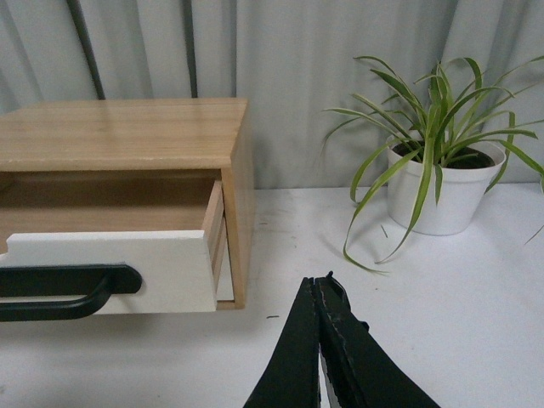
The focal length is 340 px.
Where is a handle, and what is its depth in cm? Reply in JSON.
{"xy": [116, 278], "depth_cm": 25.1}
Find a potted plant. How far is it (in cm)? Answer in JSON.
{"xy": [437, 144], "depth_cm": 53.5}
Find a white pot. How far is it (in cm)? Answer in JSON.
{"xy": [463, 186], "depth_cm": 51.4}
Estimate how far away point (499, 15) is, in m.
0.53
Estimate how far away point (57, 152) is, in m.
0.35
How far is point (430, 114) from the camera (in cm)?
52.0
